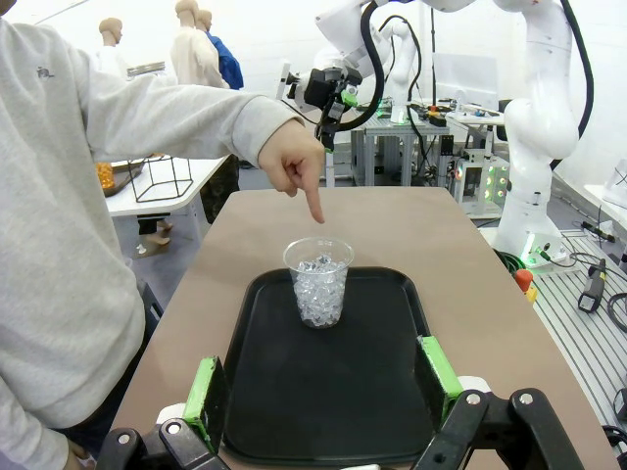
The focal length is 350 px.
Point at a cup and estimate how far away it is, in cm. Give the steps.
Pixel: (318, 261)
Edges: (303, 322), (322, 237)
Size in pixels = √((322 − 303)² + (322 − 237)²) = 87 px
Actual size ≈ 12.2 cm
Distance from the camera = focal length × actual size ÷ size in pixels = 350 × 12.2 ÷ 87 = 49.1 cm
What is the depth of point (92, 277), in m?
0.403
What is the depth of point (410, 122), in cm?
222.1
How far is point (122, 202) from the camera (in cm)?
91.8
